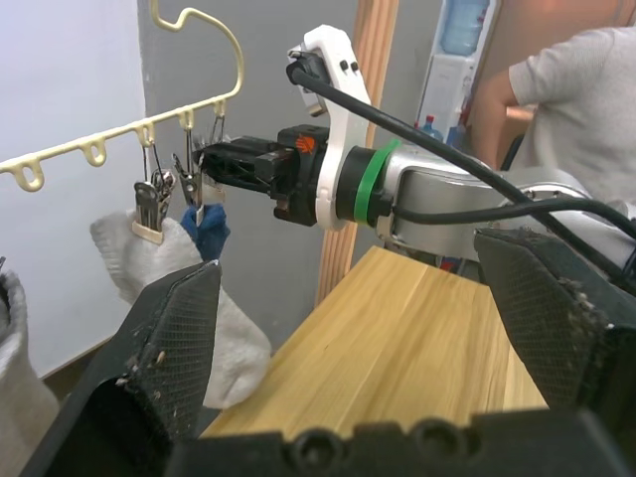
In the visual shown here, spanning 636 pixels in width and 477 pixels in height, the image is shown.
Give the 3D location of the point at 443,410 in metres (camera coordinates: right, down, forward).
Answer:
(0.123, 0.178, 0.399)

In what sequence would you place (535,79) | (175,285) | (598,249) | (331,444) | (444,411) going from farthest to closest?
(535,79)
(444,411)
(598,249)
(175,285)
(331,444)

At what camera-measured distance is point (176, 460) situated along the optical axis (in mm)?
54

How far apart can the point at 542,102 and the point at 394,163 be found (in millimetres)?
844

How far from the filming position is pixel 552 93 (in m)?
0.86

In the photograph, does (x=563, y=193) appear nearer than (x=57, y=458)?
No

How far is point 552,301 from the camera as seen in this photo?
72 mm

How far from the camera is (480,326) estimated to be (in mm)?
520

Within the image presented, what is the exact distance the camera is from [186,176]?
0.877 ft

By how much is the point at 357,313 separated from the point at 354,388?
117 millimetres

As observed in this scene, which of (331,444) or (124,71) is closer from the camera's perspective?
(331,444)

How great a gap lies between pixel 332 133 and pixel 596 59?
86.3cm

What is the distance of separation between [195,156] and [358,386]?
0.927 ft

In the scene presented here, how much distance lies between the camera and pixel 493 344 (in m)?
0.49

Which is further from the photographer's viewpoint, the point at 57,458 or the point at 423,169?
the point at 423,169

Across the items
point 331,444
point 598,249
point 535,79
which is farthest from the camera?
point 535,79

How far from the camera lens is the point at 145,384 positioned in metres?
0.06

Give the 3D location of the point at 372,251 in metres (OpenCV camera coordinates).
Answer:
(0.081, 0.026, 0.642)

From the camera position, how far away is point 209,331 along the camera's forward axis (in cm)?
9.6

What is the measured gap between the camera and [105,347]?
0.225 ft

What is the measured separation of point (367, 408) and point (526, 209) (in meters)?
0.28

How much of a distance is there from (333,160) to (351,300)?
12.53 inches

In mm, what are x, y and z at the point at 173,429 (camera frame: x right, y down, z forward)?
(-26, 35, 70)
